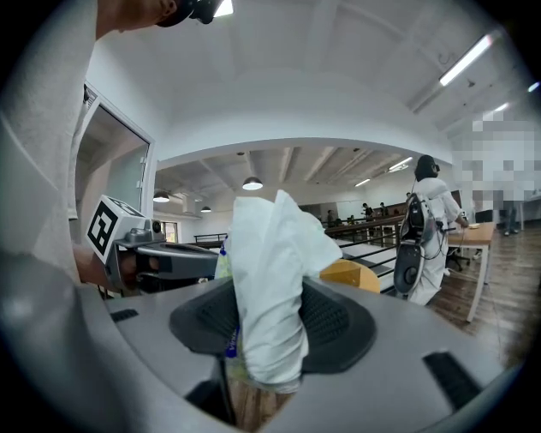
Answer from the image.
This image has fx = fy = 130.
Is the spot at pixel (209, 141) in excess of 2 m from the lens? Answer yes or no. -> No.
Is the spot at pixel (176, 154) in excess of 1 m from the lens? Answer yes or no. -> Yes.
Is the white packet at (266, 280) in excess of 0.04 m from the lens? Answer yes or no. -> Yes.
